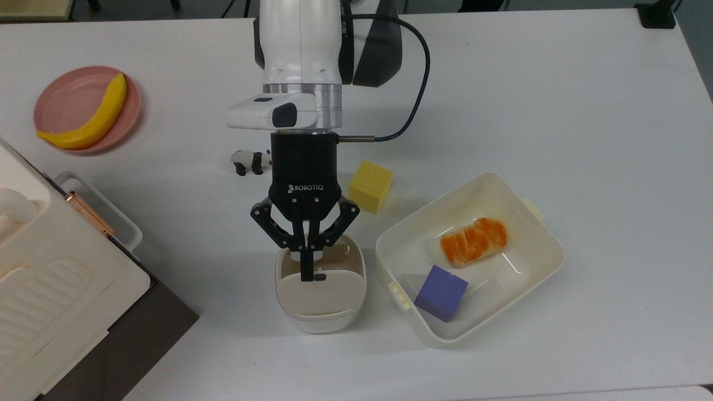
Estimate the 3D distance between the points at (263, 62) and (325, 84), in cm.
10.4
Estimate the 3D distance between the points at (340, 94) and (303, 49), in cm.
6.6
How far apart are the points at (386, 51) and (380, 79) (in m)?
0.040
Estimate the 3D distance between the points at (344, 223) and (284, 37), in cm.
21.4
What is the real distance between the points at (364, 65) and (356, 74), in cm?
1.8
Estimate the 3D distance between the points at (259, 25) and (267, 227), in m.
0.231
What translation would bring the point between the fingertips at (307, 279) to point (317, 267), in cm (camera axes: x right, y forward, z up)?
1.3, -0.8, 1.5
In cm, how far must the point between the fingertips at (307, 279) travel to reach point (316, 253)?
3.6
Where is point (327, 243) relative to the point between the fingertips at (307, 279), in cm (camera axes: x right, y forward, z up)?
2.6, -1.8, 4.5
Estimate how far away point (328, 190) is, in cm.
56.9
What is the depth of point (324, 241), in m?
0.584
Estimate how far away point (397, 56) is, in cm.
61.5
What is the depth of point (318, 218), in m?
0.567
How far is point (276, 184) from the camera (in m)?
0.561
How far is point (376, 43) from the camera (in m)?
0.593
